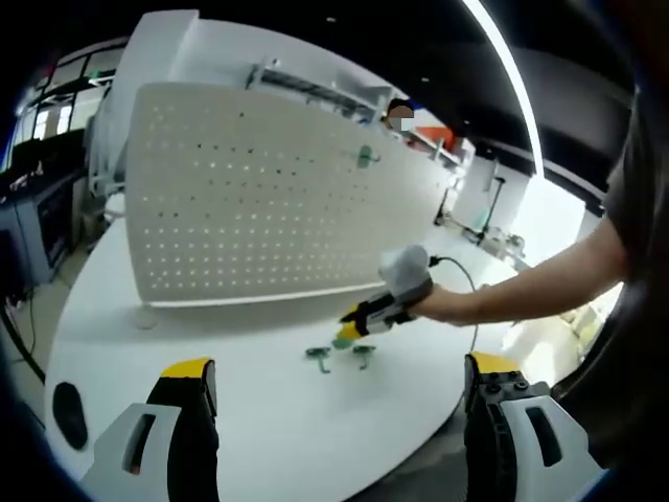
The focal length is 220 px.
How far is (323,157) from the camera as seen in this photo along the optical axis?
1.137ft

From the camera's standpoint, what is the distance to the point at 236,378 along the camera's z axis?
10.34 inches

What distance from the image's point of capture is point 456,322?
28.3 cm

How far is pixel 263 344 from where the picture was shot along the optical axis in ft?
1.11

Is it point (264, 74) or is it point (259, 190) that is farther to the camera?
point (264, 74)

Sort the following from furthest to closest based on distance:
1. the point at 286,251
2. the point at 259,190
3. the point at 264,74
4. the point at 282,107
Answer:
the point at 264,74, the point at 286,251, the point at 259,190, the point at 282,107

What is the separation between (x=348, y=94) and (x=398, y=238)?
2.39 m

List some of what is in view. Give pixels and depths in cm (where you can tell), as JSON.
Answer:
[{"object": "white pegboard", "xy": [260, 200], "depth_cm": 33.0}, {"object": "black cable", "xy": [453, 260]}, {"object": "white table", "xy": [209, 335], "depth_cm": 31.0}]

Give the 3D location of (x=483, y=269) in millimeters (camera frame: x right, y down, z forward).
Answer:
(880, 83, 1133)

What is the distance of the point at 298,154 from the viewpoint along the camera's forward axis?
0.32m

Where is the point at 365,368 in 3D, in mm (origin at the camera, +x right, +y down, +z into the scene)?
(48, 197, 351)

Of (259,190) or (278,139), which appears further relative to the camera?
(259,190)

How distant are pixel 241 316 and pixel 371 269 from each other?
338 millimetres

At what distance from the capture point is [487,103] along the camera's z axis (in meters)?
2.20

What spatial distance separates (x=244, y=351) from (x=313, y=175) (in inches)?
12.25

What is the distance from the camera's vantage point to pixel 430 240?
1318mm

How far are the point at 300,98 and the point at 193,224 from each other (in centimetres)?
276.0

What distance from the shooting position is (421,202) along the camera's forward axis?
1.780ft
